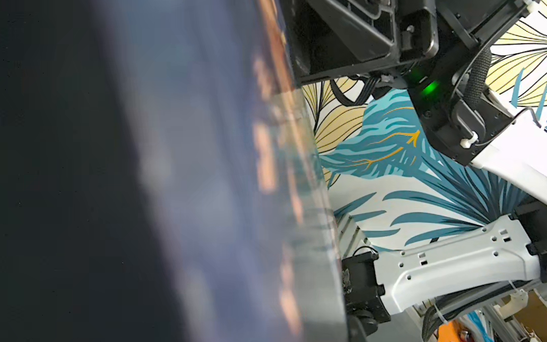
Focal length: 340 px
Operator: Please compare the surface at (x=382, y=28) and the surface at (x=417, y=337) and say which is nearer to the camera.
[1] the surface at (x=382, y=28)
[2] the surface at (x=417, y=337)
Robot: [1]
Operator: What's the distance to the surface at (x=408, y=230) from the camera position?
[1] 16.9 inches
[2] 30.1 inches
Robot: [2]
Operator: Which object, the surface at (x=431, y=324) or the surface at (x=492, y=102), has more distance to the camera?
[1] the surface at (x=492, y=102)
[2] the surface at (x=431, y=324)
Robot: [2]
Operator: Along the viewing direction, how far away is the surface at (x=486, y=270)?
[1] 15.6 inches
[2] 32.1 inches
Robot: [1]
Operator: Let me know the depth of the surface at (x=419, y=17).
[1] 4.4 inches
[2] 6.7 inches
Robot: [2]
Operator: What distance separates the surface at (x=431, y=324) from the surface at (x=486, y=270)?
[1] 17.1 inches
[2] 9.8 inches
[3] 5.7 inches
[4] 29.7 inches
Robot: [1]
